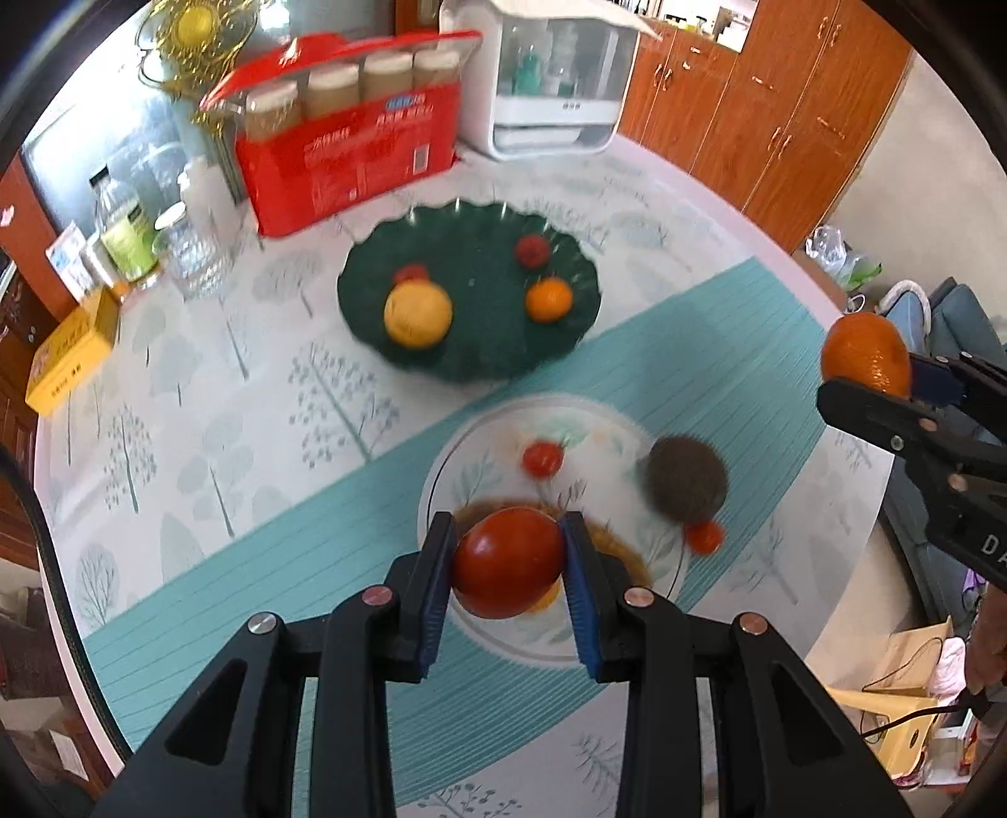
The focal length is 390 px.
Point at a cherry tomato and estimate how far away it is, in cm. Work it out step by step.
Position in the image: (543, 455)
Edge pixels: (522, 459), (562, 459)
Size in the image = 562 − 522 = 40 px
True size ≈ 2.8 cm
Depth = focal length × true size ÷ size in the image = 390 × 2.8 ÷ 40 = 27.3 cm
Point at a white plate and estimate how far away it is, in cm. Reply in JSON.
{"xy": [596, 481], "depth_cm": 28.1}
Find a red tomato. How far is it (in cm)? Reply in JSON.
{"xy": [511, 557], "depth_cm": 9.9}
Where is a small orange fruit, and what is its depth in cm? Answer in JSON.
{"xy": [547, 299], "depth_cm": 30.7}
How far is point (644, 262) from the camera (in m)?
0.402
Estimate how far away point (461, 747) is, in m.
0.189
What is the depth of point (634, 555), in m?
0.232
